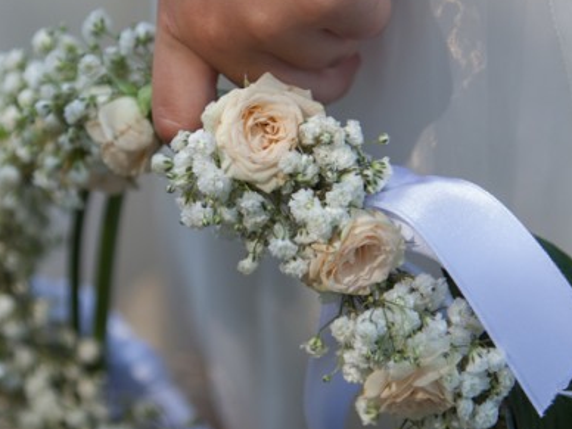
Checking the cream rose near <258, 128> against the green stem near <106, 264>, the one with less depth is the cream rose.
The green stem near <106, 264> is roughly 0.4 cm across.
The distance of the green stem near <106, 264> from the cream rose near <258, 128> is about 11.1 cm.
